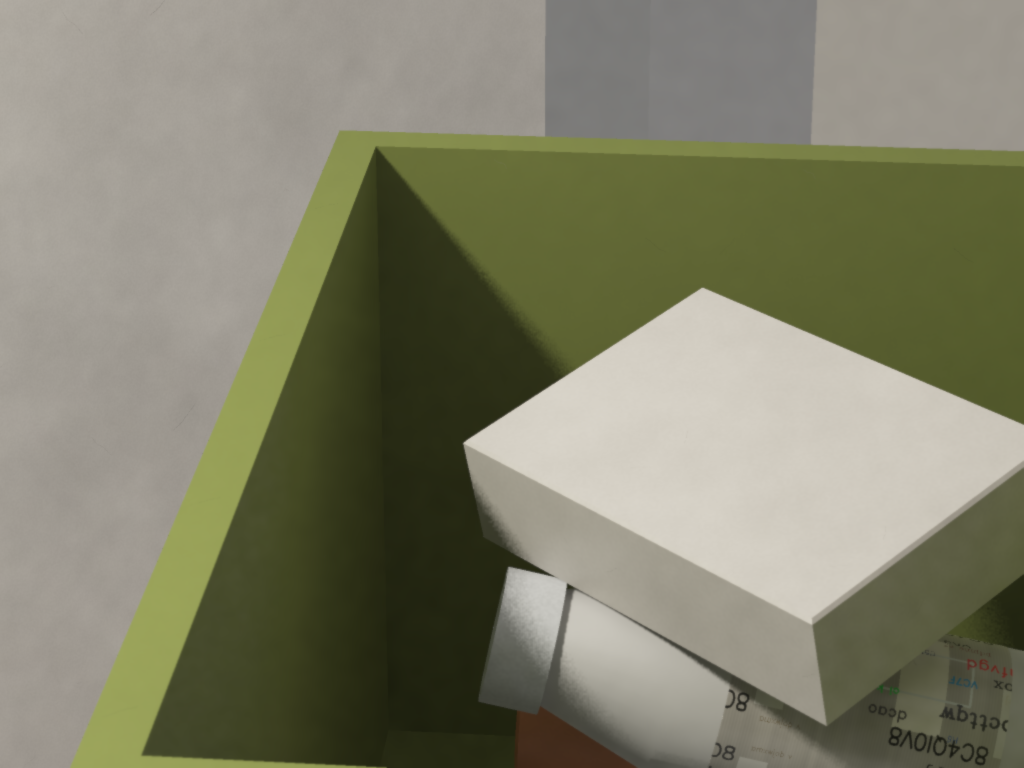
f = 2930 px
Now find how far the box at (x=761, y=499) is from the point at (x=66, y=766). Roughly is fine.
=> 67 centimetres
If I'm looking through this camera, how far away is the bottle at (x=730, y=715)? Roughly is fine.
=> 62 centimetres
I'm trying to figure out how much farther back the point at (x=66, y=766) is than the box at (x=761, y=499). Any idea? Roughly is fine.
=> 61 centimetres
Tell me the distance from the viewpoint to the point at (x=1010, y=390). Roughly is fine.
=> 73 centimetres
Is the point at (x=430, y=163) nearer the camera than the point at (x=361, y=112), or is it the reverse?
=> The point at (x=430, y=163)
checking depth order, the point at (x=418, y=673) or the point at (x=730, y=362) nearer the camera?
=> The point at (x=730, y=362)
